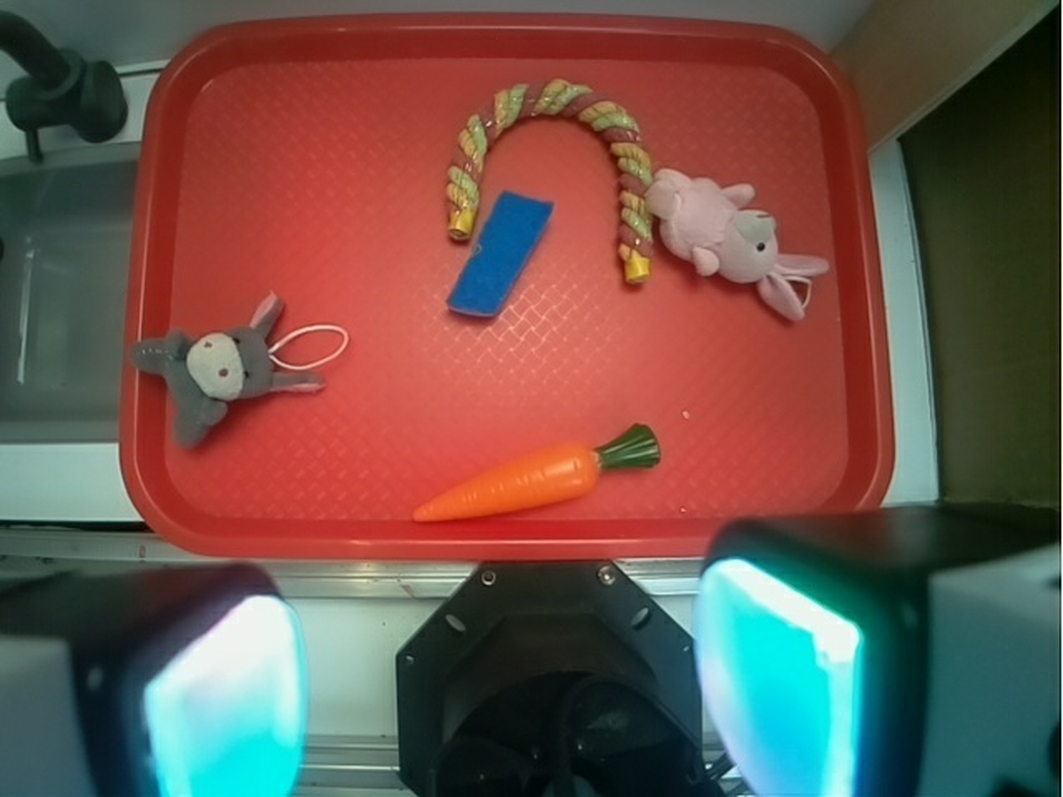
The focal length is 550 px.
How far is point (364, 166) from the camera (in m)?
0.30
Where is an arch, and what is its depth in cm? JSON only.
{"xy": [560, 98], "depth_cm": 29.8}
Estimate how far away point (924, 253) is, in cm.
31.4
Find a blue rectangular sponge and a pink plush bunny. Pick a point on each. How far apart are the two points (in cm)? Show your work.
Blue rectangular sponge: pixel (500, 253), depth ≈ 27.8 cm
Pink plush bunny: pixel (729, 238), depth ≈ 27.2 cm
Gap across the image ≈ 11.6 cm
Depth gap = 27.8 - 27.2 = 0.6 cm
Straight-line distance = √(gap across the image² + depth gap²) = √(11.6² + 0.6²) = 11.6 cm
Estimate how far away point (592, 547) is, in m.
0.27
